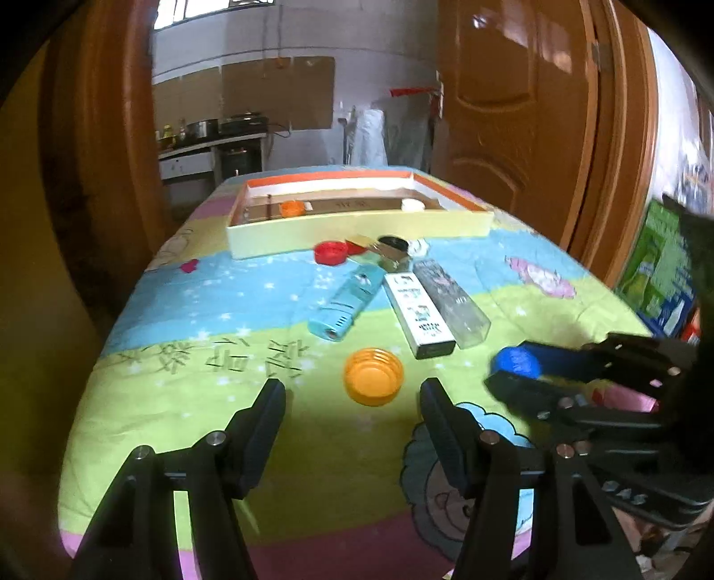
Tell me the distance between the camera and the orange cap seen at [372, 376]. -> 0.13 m
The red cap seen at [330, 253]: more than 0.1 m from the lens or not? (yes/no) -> Yes
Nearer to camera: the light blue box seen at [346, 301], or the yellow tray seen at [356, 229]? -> The light blue box
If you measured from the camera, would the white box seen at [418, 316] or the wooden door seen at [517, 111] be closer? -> The white box
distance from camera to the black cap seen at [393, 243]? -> 0.25 m
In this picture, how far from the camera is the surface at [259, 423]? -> 0.08 m
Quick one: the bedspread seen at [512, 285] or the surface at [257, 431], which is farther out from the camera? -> The bedspread seen at [512, 285]
